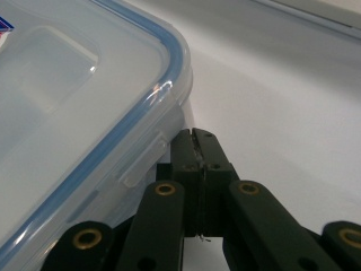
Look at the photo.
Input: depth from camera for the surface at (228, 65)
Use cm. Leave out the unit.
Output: 16.8
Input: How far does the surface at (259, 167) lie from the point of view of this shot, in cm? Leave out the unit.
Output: 13.6
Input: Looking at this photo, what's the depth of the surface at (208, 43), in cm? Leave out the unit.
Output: 18.0
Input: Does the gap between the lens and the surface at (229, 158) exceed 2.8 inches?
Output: Yes.
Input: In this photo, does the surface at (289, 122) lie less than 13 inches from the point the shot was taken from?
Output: Yes.
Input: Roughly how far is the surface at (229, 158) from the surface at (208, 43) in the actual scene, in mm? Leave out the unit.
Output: 90
